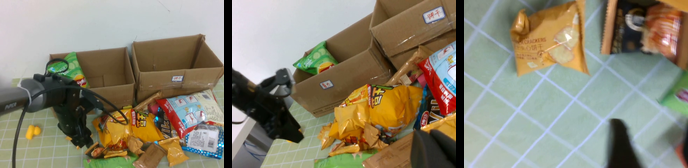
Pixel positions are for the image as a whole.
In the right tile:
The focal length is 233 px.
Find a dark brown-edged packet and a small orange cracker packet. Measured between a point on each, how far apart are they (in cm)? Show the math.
Dark brown-edged packet: at (626, 28), depth ≈ 21.7 cm
Small orange cracker packet: at (549, 40), depth ≈ 21.4 cm
Gap in the image plane ≈ 7.2 cm
Depth gap = 21.7 - 21.4 = 0.3 cm
Straight-line distance = √(gap in the image plane² + depth gap²) = √(7.2² + 0.3²) = 7.2 cm
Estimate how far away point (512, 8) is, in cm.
22.8
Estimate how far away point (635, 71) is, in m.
0.238
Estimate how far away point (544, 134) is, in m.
0.265
